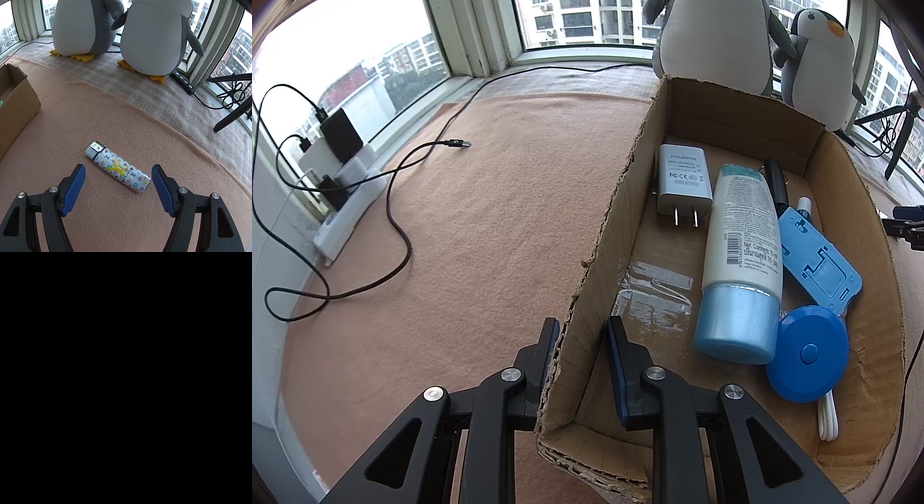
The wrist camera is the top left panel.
width of the lighter at (x=117, y=166) in scene ... 0.022 m.
d(the peach felt mat at (x=136, y=120), the lighter at (x=117, y=166)) ... 0.074 m.
depth reading for the lighter at (x=117, y=166) ... 0.130 m.
